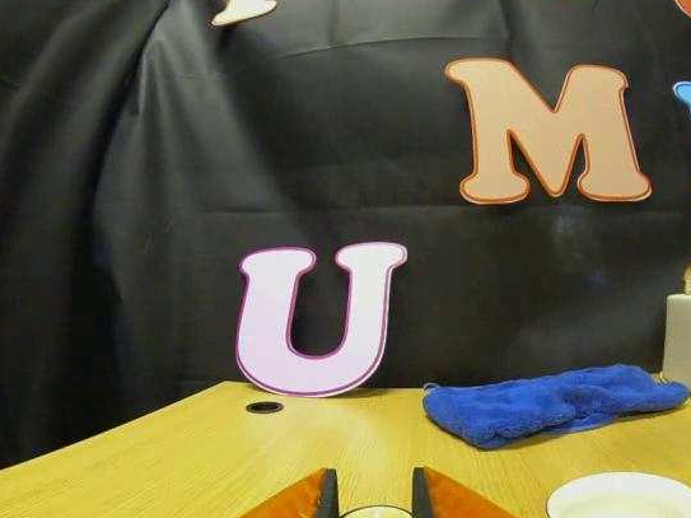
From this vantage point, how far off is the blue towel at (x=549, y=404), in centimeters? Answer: 37.7 centimeters
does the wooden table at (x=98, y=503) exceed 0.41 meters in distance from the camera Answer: Nope
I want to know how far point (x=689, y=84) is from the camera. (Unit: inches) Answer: 21.1 inches
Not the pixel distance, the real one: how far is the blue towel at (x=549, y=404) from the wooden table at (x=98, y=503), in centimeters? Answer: 44.7 centimeters
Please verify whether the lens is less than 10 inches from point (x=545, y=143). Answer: Nope
